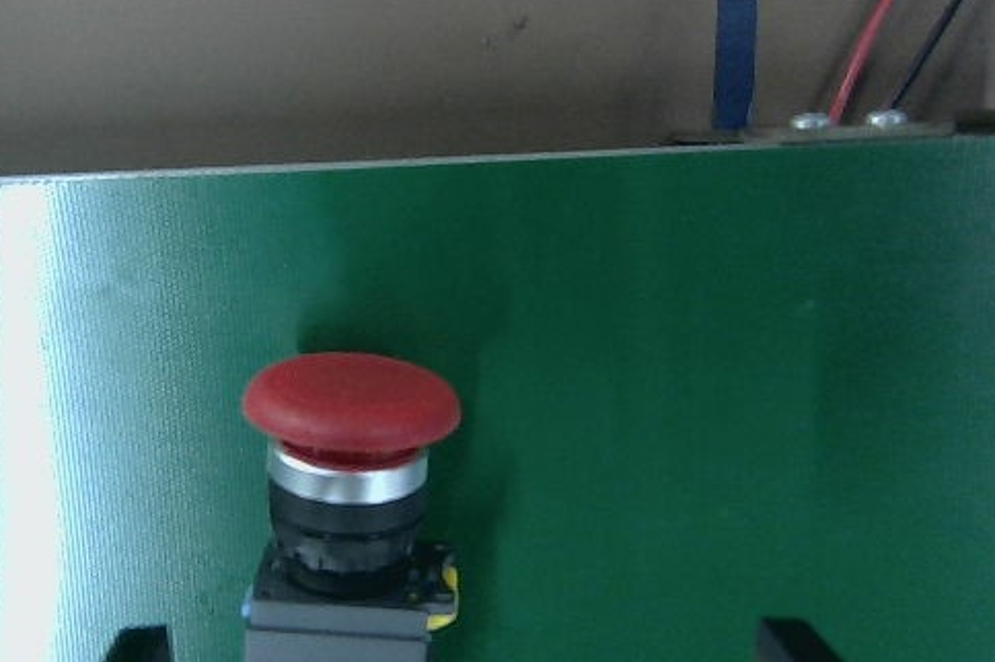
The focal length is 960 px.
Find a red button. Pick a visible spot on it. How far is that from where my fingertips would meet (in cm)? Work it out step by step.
Where the fingertips would meet: pixel (456, 644), depth ≈ 16.0 cm
Red button: pixel (348, 408), depth ≈ 17.1 cm
Forward = object depth - fingertip depth = 17.1 - 16.0 = 1.1 cm
Right of the fingertips ≈ -1.9 cm
Down from the fingertips ≈ -3.8 cm
Distance = √(forward² + right² + down²) = √(1.1² + (-1.9)² + (-3.8)²) = 4.4 cm
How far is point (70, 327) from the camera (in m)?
0.192
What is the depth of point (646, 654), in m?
0.199
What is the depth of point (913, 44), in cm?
24.4
